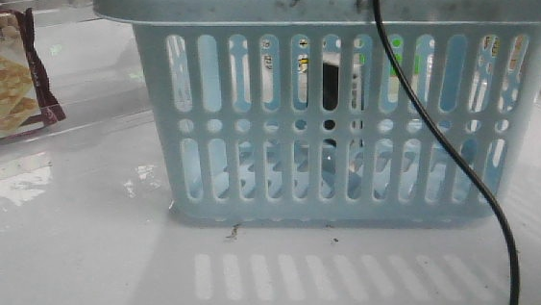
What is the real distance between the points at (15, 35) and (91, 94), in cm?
13.8
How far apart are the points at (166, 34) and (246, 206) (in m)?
0.137
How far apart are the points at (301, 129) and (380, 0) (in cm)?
10.4
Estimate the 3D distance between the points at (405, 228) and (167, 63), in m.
0.211
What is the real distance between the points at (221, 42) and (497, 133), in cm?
19.0
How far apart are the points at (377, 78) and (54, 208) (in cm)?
28.0
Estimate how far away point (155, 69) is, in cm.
30.3
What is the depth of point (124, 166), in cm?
43.9
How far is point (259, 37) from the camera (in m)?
0.286
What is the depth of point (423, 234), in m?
0.352
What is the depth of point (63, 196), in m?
0.394
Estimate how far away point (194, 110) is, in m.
0.310
